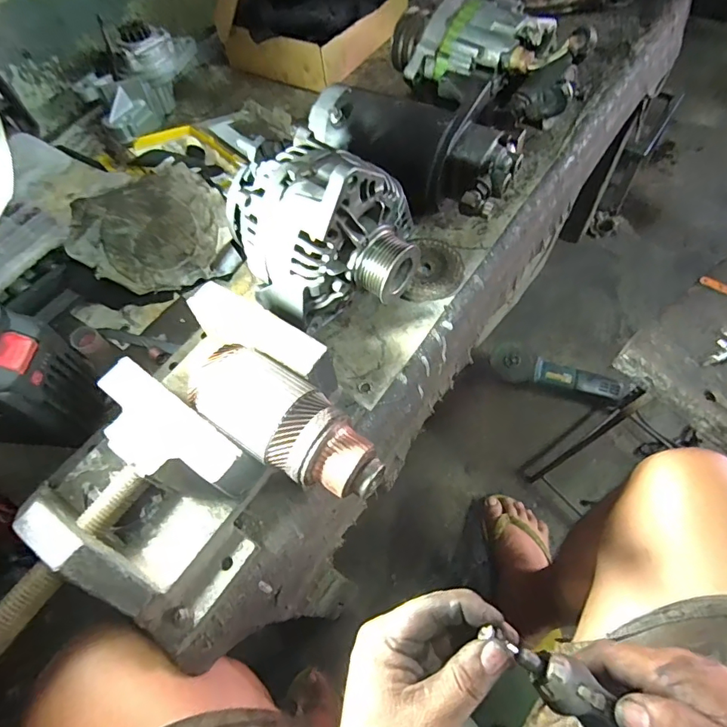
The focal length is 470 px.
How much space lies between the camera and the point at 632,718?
269 millimetres

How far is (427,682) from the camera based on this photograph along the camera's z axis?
28.4 cm

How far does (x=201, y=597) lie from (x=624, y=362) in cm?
54.0

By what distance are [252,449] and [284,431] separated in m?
0.035

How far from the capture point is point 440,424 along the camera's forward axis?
3.353ft

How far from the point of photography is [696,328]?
1.897 feet

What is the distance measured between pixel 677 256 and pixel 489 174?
39.59 inches

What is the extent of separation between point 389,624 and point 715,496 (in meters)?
0.332

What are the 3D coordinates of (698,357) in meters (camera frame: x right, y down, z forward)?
(0.398, -0.007, 0.560)

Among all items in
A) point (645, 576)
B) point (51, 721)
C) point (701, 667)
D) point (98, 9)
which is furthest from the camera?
point (98, 9)

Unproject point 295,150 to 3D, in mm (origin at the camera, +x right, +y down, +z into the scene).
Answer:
(-64, -201, 445)

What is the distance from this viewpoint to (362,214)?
1.416ft

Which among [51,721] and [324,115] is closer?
[51,721]

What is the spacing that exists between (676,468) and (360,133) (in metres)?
0.496

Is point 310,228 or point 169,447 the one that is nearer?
point 169,447

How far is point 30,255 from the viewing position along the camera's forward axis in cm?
53.2

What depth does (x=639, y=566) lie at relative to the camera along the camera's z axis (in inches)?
17.51

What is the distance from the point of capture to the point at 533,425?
39.97 inches

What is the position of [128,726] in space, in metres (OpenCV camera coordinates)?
(-0.168, 0.259, 0.337)

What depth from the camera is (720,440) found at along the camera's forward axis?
535 millimetres

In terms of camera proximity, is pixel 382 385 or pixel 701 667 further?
pixel 382 385

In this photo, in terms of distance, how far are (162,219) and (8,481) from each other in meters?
0.323

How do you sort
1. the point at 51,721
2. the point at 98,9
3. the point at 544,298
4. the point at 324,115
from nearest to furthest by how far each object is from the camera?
the point at 51,721
the point at 324,115
the point at 98,9
the point at 544,298
